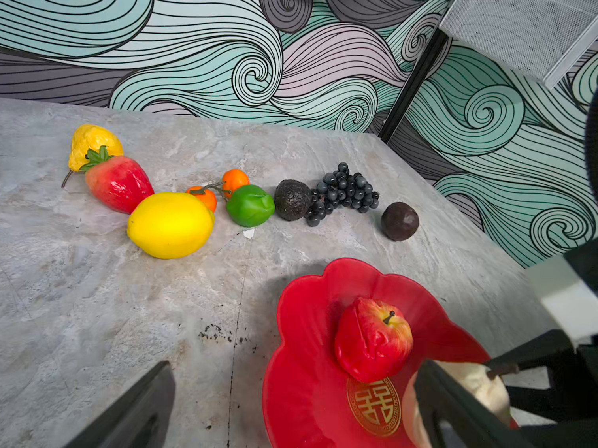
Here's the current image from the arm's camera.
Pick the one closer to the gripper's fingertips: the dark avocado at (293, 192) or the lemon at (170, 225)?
lemon
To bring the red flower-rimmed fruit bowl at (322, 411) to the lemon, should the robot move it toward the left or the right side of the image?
left
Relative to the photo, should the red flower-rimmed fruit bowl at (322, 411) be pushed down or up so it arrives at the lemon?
up
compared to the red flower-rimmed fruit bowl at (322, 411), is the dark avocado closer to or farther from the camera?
farther
